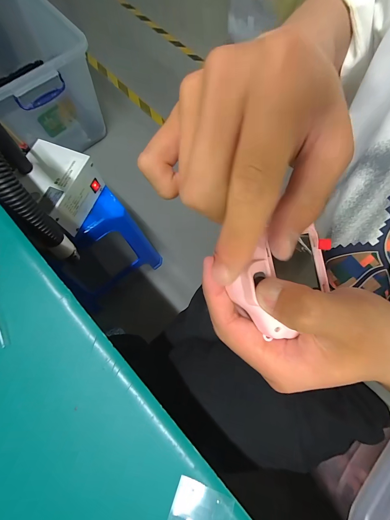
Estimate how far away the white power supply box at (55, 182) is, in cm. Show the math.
Edges: (26, 155), (97, 198)
Real size ≈ 18.9 cm
Size in the image = √((97 - 26)² + (198 - 155)²) = 83 px
Focal length ≈ 240 px
Distance from the camera = focal length × real size / size in the image = 240 × 18.9 / 83 = 54.7 cm
